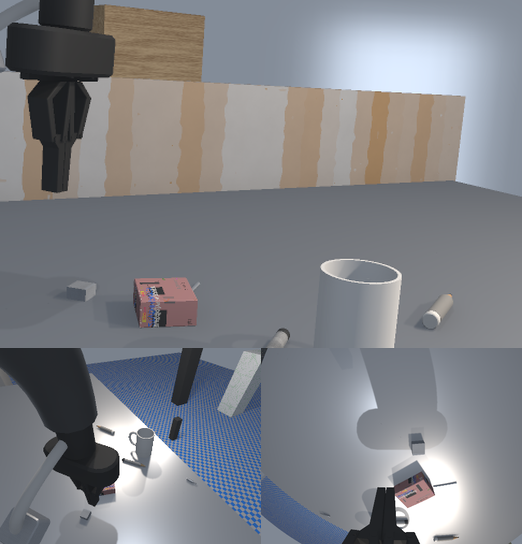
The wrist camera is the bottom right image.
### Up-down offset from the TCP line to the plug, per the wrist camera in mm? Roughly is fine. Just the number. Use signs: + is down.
247

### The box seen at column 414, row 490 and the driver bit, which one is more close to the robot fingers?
box

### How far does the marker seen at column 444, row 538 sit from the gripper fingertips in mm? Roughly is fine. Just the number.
419

